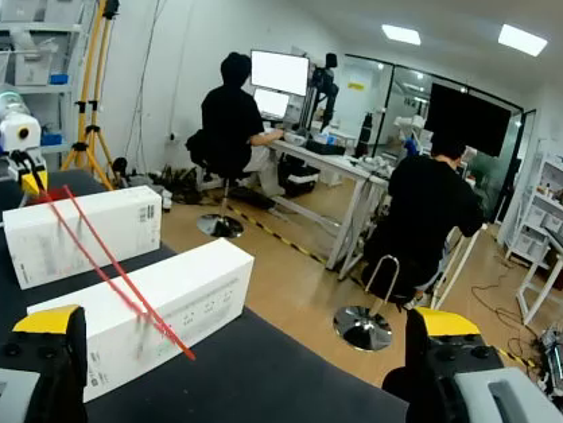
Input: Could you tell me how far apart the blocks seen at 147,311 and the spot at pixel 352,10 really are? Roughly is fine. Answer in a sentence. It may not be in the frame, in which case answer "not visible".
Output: The blocks seen at 147,311 and the spot at pixel 352,10 sit about 4.5 m from each other.
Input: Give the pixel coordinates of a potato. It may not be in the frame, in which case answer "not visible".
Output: not visible
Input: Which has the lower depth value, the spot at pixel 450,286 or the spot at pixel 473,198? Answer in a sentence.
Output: Measured from the camera, the closer of the spot at pixel 450,286 and the spot at pixel 473,198 is the spot at pixel 473,198.
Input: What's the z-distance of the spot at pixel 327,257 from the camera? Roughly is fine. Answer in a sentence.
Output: From where the picture was taken, the spot at pixel 327,257 is about 2.2 m away.
